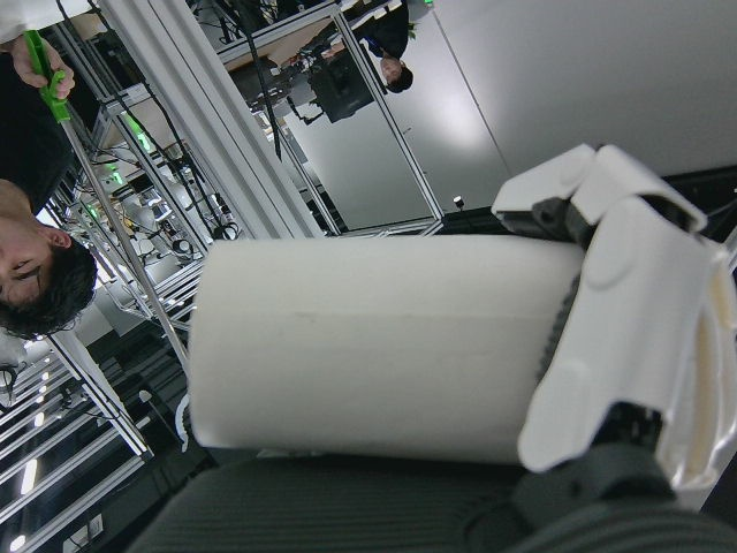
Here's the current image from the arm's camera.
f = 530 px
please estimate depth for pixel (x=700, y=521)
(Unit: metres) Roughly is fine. Around 0.07 m.
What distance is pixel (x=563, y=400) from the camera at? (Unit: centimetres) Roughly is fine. About 8 cm.
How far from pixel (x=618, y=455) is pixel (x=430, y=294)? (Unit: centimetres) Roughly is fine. Somewhere around 5 cm.
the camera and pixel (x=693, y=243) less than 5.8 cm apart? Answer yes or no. No
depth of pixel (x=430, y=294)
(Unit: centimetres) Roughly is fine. That's 11 cm.
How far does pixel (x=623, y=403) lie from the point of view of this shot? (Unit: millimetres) Depth: 77 mm.
